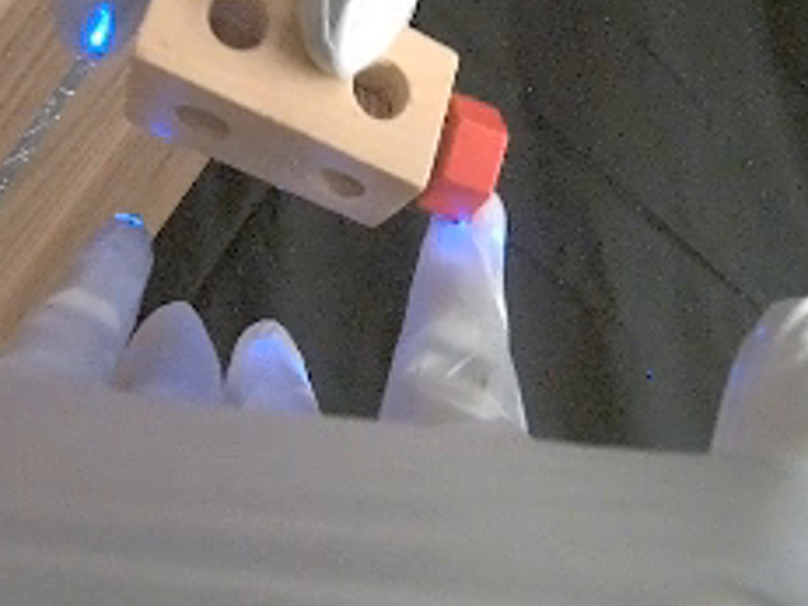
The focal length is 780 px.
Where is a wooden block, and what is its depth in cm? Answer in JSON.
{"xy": [232, 96], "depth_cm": 15.0}
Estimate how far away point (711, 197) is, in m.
0.68
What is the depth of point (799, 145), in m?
0.69
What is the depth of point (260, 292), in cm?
64.4
